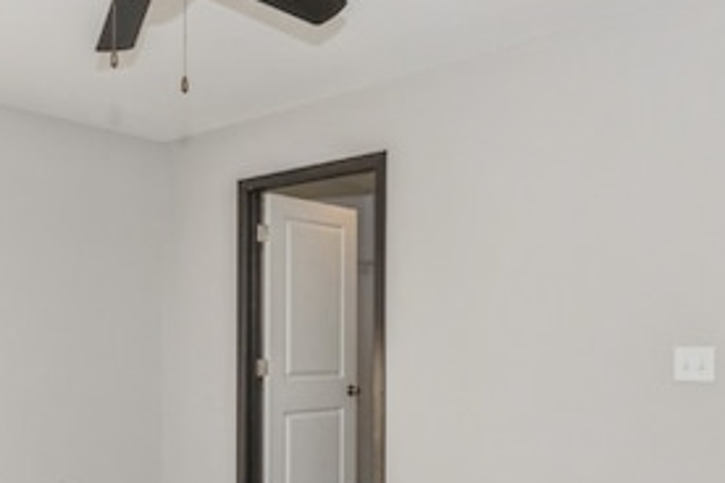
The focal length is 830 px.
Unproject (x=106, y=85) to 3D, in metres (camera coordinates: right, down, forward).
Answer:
(-1.17, -0.71, 3.76)

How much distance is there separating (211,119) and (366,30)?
141 centimetres

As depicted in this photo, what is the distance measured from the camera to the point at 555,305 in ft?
11.1

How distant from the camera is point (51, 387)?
4.04 metres

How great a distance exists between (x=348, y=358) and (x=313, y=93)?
1.67 meters

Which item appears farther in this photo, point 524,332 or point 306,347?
point 306,347

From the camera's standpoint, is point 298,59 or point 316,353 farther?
point 316,353

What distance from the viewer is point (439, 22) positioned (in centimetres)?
331

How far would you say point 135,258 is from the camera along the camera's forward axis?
4596 mm

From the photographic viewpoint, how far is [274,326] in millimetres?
4499

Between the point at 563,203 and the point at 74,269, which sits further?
the point at 74,269

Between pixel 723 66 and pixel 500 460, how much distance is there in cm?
159

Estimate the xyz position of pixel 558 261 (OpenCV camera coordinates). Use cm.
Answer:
(71, 9, 340)

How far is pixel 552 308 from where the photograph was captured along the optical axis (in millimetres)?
3380

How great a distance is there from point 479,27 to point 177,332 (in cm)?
235

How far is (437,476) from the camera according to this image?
3.59 m

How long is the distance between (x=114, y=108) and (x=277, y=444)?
6.44ft

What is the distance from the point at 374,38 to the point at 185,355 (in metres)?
2.14

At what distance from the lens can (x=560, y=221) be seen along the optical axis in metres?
3.41

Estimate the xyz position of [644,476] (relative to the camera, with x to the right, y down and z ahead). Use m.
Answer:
(0.97, 0.84, 3.11)

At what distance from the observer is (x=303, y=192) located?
551 centimetres
